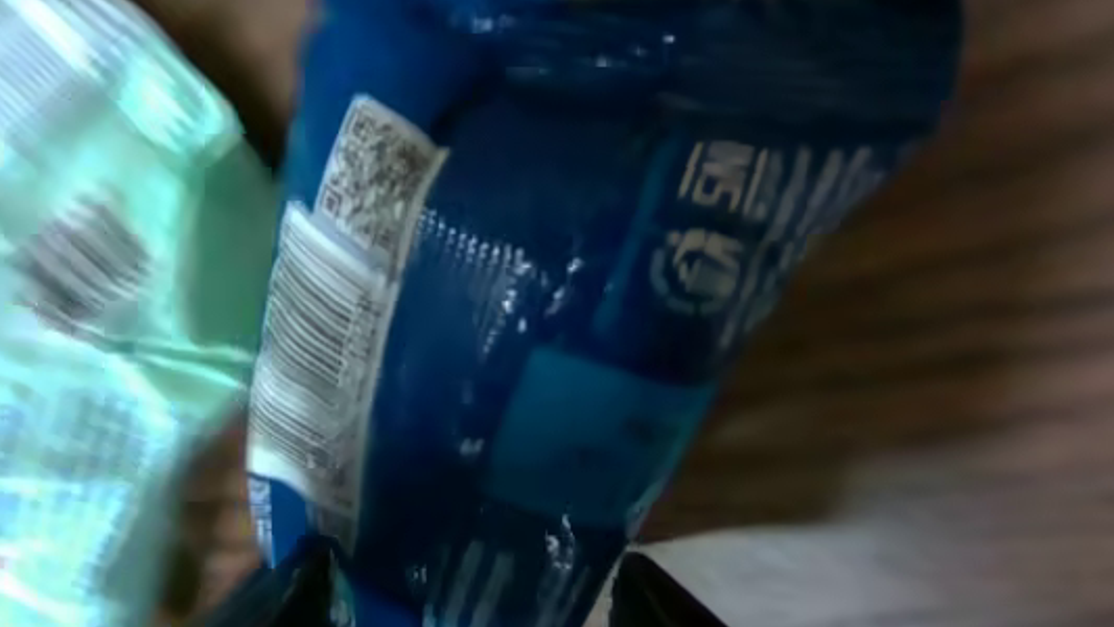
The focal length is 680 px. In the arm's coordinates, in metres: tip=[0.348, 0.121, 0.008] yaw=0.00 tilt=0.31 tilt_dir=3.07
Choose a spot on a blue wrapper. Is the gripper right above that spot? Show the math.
Blue wrapper: pixel (427, 419)
Spot straight below the gripper: (464, 589)
Offset right in the image ≈ 0.000 m
Offset up in the image ≈ 0.034 m
Image right, in the arm's axes = (cos(yaw), sin(yaw)) = (cos(0.00), sin(0.00)) = (1.000, 0.000)
Image up, in the arm's axes = (-sin(yaw), cos(yaw)) = (0.000, 1.000)
Move = offset right · image right + offset up · image up = 0.000 · (1.000, 0.000) + 0.034 · (0.000, 1.000) = (0.000, 0.034) m
New position = tip + move = (0.348, 0.121) + (0.000, 0.034) = (0.348, 0.155) m
Length of the move = √(0.000² + 0.034²) = 0.034 m
Lined up (within 0.02 m)? 0.034 ≥ 0.02, so no
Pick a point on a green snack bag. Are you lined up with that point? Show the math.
Green snack bag: pixel (42, 197)
Spot straight below the gripper: (464, 589)
Offset right in the image ≈ -0.049 m
Offset up in the image ≈ 0.054 m
Image right, in the arm's axes = (cos(yaw), sin(yaw)) = (cos(0.00), sin(0.00)) = (1.000, 0.000)
Image up, in the arm's axes = (-sin(yaw), cos(yaw)) = (0.000, 1.000)
Move = offset right · image right + offset up · image up = -0.049 · (1.000, 0.000) + 0.054 · (0.000, 1.000) = (-0.049, 0.054) m
New position = tip + move = (0.348, 0.121) + (-0.049, 0.054) = (0.299, 0.175) m
Length of the move = √((-0.049)² + 0.054²) = 0.073 m
Lined up (within 0.02 m)? 0.073 ≥ 0.02, so no
